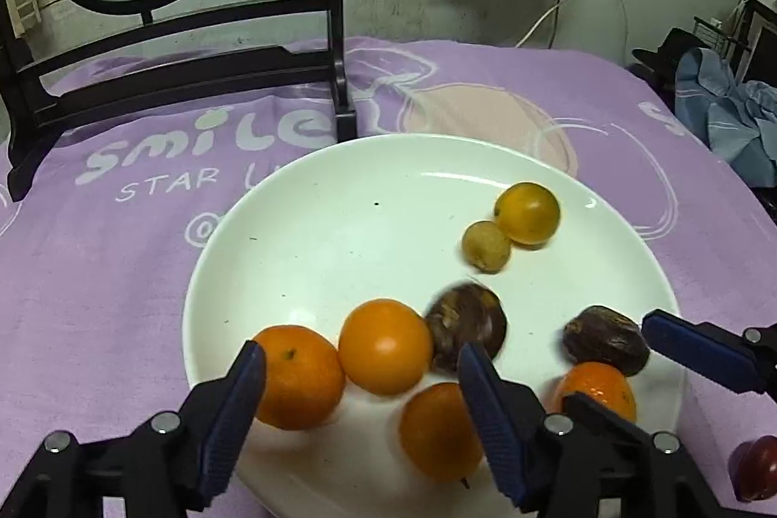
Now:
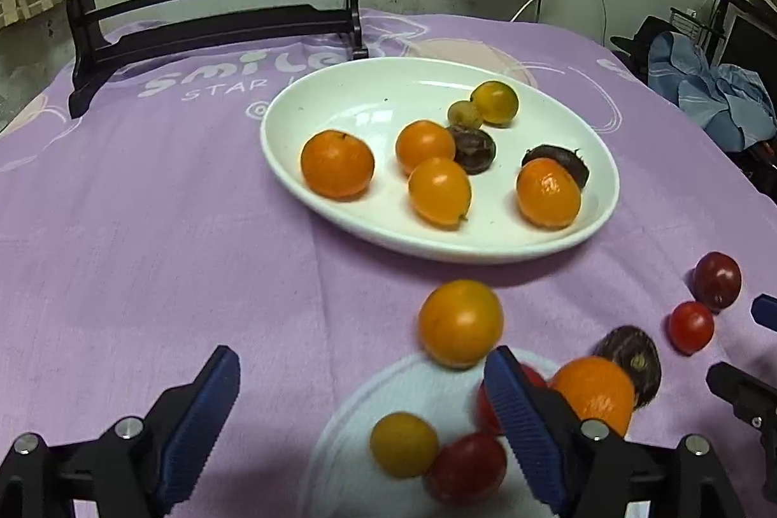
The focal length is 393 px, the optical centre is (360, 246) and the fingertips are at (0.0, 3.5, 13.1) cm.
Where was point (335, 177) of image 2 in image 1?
[293, 411]
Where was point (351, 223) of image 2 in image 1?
out of view
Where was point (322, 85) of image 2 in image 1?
[286, 192]
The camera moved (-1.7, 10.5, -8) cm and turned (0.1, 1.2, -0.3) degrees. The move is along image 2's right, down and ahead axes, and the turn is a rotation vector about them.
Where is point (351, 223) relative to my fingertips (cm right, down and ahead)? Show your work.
Same point in image 1: out of view, so can't triangulate
Depth by eye ≈ 18.5 cm
Right of the camera = (x - centre x) × depth / focal length = (351 - 360) × 18.5 / 393 = -0.4 cm
Down from the camera = (y - centre y) × depth / focal length = (223 - 246) × 18.5 / 393 = -1.1 cm
From the fingertips = (right, down, depth) - fingertips = (-0.4, -1.1, 18.5) - (0.0, 3.5, 13.1) = (-0.4, -4.6, 5.4) cm
Would the fingertips close on that exact spot? no
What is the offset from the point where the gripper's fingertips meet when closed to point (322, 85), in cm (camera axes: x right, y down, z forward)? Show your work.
Same point in image 1: (286, 192)
Lens distortion: too large to triangulate
Depth by eye ≈ 31.2 cm
Right of the camera ≈ -3.2 cm
Down from the camera ≈ -13.6 cm
From the fingertips = (right, down, depth) - fingertips = (-3.2, -13.6, 31.2) - (0.0, 3.5, 13.1) = (-3.2, -17.1, 18.1) cm
Would the fingertips close on that exact spot? no
